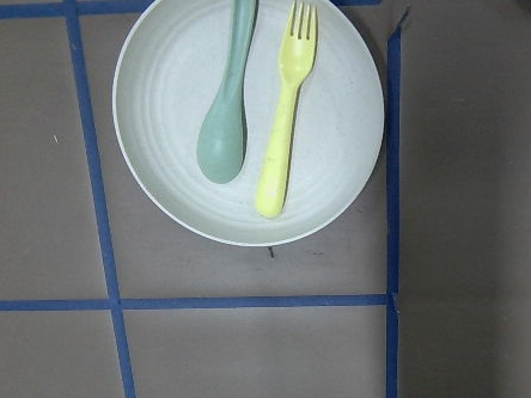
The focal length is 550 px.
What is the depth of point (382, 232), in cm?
46.4
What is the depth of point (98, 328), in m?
0.492
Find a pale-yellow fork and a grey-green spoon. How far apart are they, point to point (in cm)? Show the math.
Pale-yellow fork: at (286, 110), depth ≈ 43.1 cm
Grey-green spoon: at (227, 98), depth ≈ 43.1 cm
Offset in the image plane ≈ 4.7 cm
Depth offset = 43.1 − 43.1 = 0.0 cm
Straight-line distance = √(offset in the image plane² + depth offset²) = √(4.7² + 0.0²) = 4.7 cm
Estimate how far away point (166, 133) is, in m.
0.444
